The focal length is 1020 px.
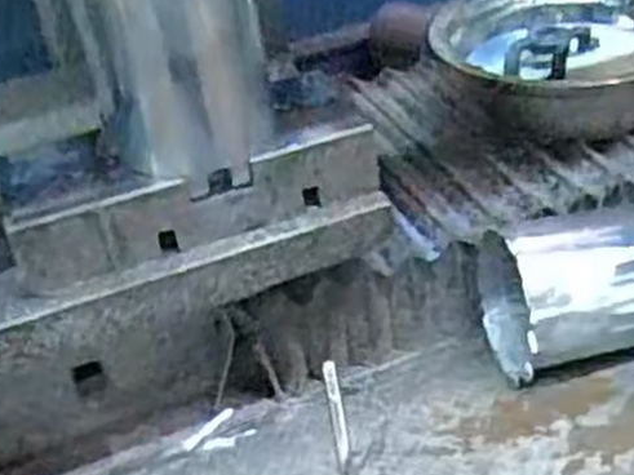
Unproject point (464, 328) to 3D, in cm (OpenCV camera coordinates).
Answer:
(9.8, 6.0, 66.9)

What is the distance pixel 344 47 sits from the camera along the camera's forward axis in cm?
124.2

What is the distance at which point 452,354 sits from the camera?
662 millimetres

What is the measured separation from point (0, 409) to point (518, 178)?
0.359m

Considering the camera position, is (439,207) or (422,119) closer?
(439,207)

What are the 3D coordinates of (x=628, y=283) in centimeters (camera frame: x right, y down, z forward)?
(18.3, 2.7, 58.9)

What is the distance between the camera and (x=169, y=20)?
50.0 cm

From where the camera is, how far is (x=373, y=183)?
0.556m

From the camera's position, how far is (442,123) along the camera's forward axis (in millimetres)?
756

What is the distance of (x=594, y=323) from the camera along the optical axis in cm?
59.2

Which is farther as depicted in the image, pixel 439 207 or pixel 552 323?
pixel 439 207

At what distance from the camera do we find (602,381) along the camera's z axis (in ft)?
2.008

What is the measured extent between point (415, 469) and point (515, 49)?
323 mm

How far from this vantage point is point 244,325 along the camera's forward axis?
1.977ft

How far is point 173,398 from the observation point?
2.114ft

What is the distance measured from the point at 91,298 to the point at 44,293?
0.024m

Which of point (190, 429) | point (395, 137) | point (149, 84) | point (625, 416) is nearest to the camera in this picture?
point (149, 84)

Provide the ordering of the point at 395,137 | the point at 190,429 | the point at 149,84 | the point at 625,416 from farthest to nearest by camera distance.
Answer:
1. the point at 395,137
2. the point at 190,429
3. the point at 625,416
4. the point at 149,84

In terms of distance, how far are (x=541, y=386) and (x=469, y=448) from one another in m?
0.071

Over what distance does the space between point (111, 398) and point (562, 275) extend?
0.282 metres

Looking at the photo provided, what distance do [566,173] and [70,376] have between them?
345 mm

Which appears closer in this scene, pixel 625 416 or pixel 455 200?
pixel 625 416

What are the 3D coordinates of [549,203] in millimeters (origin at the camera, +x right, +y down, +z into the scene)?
(152, -22, 659)
